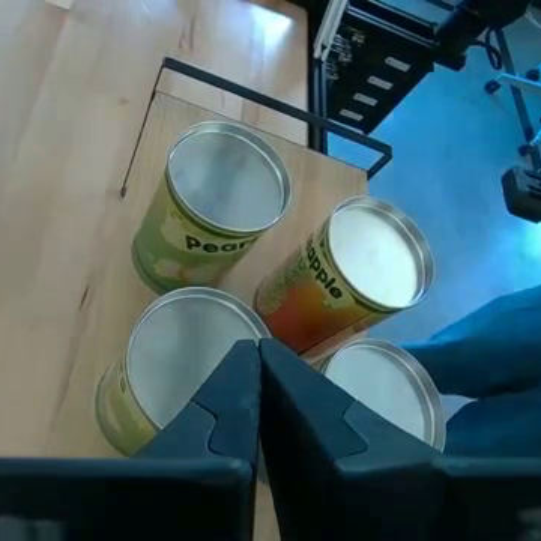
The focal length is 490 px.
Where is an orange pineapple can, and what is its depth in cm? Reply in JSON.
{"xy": [353, 277], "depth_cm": 24.8}
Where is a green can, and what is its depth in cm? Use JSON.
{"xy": [223, 196], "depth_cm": 25.0}
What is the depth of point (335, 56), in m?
0.819
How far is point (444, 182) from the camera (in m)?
1.955
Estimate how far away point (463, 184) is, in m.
1.991
